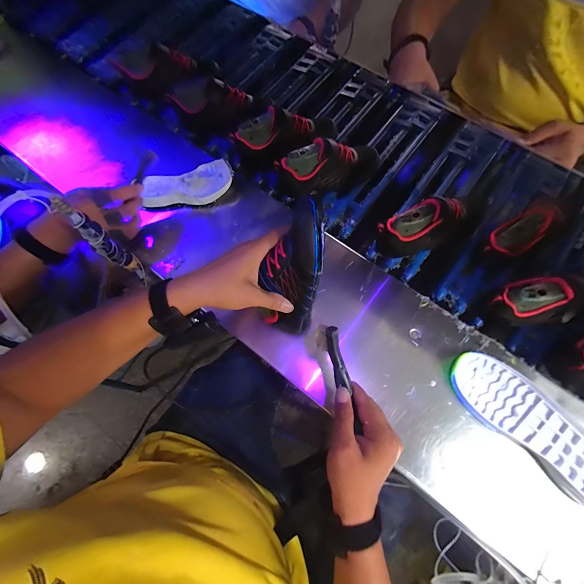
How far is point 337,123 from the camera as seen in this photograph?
0.609 metres

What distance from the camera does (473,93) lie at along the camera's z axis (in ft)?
1.994

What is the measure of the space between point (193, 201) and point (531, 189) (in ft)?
2.159

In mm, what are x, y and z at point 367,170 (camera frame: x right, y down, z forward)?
(153, -245, 558)

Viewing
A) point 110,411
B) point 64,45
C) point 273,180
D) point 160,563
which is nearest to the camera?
point 160,563

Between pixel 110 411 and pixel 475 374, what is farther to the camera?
pixel 110 411

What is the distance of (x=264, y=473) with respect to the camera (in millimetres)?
493

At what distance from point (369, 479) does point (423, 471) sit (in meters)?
0.149

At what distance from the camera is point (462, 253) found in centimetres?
50.7

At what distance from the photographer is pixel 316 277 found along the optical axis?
328 mm

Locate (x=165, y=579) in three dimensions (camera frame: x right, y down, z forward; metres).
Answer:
(-0.102, 0.233, 0.226)

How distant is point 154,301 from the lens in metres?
0.319

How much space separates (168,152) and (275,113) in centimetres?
24.7

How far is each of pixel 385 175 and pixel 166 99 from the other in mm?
480

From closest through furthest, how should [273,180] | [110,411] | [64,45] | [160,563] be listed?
[160,563] < [273,180] < [64,45] < [110,411]

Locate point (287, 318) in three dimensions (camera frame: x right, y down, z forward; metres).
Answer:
(-0.006, 0.037, 0.390)

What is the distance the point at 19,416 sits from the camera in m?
0.285

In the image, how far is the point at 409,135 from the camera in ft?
1.958

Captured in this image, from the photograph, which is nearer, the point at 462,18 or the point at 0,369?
the point at 0,369

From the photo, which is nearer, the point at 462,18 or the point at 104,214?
the point at 104,214

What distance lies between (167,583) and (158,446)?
24.6 cm

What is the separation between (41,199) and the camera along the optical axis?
296 mm

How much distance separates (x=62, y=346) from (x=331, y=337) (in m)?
0.294
